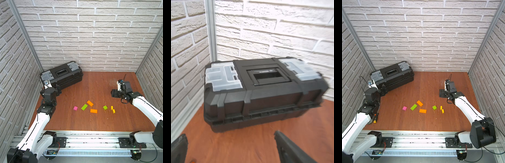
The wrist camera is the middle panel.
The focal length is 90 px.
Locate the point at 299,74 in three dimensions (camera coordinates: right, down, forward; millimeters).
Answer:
(152, -22, 356)

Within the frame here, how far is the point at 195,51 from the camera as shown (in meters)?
0.355

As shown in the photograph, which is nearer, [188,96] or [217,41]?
[188,96]

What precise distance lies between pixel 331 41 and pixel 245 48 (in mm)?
334

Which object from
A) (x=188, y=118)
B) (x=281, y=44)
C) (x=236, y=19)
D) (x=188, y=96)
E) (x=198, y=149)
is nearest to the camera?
(x=198, y=149)

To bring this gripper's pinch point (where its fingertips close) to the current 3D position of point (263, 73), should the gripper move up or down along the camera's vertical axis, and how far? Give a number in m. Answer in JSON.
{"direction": "up", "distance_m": 0.079}

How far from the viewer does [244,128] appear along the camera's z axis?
35.1 centimetres

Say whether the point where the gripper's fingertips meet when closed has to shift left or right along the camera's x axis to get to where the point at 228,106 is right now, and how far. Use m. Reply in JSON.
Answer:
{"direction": "left", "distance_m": 0.042}

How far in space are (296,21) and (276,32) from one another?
0.234ft

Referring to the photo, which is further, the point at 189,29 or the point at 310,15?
the point at 310,15

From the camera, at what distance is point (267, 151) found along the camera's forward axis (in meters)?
0.318

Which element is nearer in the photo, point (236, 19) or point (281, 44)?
point (236, 19)

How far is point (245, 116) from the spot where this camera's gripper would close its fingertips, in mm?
186

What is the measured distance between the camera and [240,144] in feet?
1.019

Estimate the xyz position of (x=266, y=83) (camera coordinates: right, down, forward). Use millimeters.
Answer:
(39, 7, 290)

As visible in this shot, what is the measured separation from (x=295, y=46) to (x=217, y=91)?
1.298 ft

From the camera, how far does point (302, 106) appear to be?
1.155ft

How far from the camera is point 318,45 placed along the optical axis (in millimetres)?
445

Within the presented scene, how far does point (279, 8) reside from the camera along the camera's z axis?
15.17 inches

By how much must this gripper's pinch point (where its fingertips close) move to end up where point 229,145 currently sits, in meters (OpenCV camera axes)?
(-0.059, 0.152, 0.205)

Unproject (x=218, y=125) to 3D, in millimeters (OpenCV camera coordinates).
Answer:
(-99, 118, 246)

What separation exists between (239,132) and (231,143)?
0.048 metres

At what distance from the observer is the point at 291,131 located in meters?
0.394

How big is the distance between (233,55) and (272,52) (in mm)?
204

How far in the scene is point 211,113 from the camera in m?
0.223

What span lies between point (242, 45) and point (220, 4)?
0.188 m

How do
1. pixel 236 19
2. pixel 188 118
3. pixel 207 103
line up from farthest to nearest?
pixel 236 19 > pixel 188 118 > pixel 207 103
